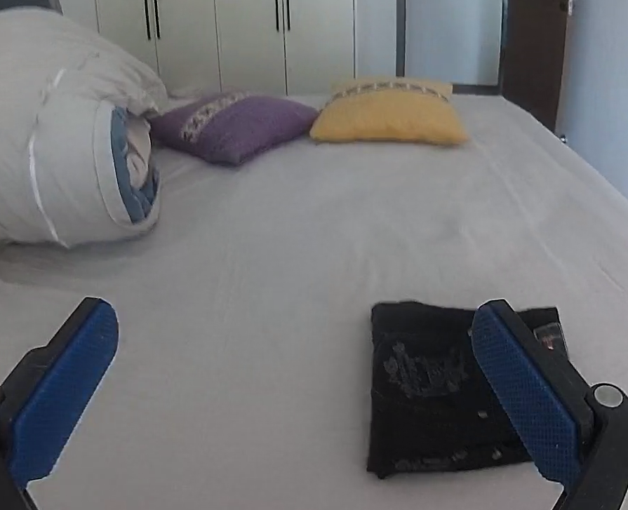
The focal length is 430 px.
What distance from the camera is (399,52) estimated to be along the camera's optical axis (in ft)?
9.140

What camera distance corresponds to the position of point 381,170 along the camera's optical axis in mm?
1054

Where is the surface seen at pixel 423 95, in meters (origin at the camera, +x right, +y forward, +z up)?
(0.335, 1.217, 0.471)

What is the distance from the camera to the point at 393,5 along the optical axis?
2587 millimetres

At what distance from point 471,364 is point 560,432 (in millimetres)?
488

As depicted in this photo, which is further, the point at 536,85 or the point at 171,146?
the point at 536,85

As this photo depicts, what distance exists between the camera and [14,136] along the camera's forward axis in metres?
0.562

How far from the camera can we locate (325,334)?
24.46 inches

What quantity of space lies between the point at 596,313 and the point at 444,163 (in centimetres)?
60.2

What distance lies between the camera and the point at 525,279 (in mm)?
689

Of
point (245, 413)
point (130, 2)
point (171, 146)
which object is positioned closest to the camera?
point (245, 413)

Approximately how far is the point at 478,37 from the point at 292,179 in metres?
3.231

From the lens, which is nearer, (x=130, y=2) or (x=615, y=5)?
(x=615, y=5)

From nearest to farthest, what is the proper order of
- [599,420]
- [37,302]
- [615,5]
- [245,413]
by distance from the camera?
[599,420], [245,413], [37,302], [615,5]

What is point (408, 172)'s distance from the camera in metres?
1.041

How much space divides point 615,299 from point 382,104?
846 mm

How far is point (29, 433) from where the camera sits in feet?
0.225

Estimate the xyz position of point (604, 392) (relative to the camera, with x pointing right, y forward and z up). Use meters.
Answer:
(0.062, 0.075, -0.033)

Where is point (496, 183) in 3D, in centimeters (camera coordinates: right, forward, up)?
(44.3, 97.8, 15.9)

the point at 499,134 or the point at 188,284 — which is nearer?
the point at 188,284

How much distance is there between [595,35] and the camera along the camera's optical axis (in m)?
1.753

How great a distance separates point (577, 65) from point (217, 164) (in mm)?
2161

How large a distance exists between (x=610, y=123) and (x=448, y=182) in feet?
5.025
